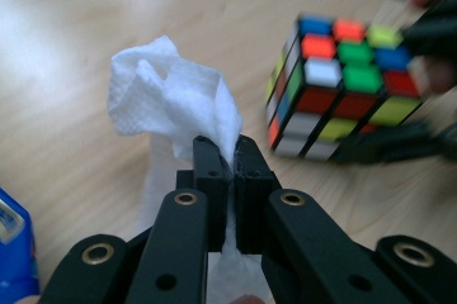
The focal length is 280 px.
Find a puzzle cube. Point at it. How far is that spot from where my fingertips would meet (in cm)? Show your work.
Where the fingertips would meet: at (218, 156), depth ≈ 11.2 cm
Puzzle cube: at (343, 91), depth ≈ 12.1 cm
Ahead = object depth - fingertip depth = 12.1 - 11.2 = 0.9 cm
Right of the fingertips ≈ 5.6 cm
Down from the fingertips ≈ -2.9 cm
Distance = sqrt(ahead^2 + right^2 + down^2) = sqrt(0.9^2 + 5.6^2 + (-2.9)^2) = 6.4 cm
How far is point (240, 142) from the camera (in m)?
0.105
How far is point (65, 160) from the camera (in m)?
0.157
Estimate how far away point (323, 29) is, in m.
0.142
